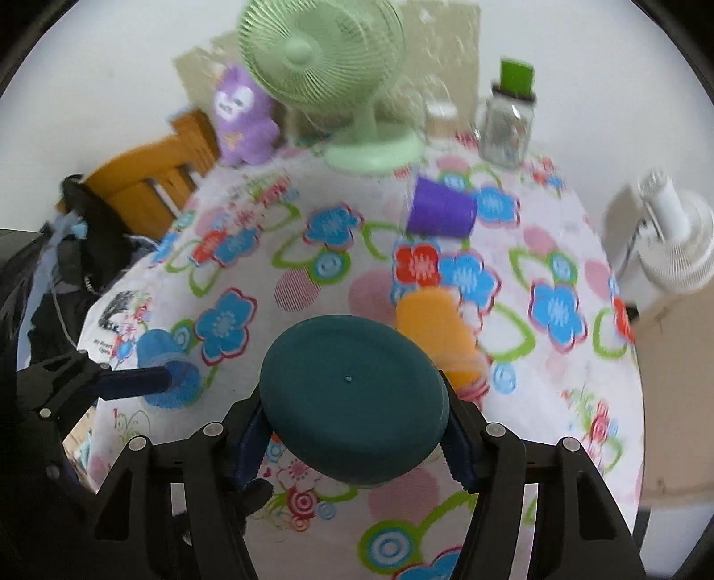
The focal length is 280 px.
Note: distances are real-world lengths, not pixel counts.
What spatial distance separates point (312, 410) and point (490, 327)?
0.23 meters

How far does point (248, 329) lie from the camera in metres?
0.28

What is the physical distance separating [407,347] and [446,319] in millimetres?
123

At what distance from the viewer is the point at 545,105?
333mm

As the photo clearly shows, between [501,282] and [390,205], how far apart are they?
17.3 cm

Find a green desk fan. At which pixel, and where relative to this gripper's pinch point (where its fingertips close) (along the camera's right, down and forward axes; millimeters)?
(339, 80), offset (-18, -291, 106)

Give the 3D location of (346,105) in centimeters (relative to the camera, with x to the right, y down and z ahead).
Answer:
(-1.0, -25.3, 28.1)

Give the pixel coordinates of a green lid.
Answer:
(516,76)

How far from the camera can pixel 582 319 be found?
0.750 feet

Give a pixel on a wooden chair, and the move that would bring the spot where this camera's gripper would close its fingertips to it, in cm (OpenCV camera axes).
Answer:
(147, 179), offset (-60.6, -40.6, 44.1)

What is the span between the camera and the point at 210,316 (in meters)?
0.30

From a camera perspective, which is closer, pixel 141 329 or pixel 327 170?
pixel 141 329

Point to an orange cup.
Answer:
[433,326]

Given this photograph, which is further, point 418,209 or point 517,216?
point 517,216

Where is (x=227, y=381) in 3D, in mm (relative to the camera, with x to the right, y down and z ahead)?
(-132, 79, 255)

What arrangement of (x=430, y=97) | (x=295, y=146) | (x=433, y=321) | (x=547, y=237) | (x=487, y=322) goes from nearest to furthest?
(x=433, y=321) → (x=487, y=322) → (x=547, y=237) → (x=430, y=97) → (x=295, y=146)

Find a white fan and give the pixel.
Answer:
(674, 241)

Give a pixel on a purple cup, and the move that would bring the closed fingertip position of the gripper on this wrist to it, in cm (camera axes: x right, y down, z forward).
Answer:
(442, 210), offset (9.0, -13.5, 13.4)

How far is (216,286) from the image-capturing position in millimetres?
322

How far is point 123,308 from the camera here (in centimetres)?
45.7

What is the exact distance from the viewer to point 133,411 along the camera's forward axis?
0.25m

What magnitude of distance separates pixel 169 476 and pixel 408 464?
0.235 ft

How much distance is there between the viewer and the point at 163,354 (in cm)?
21.0
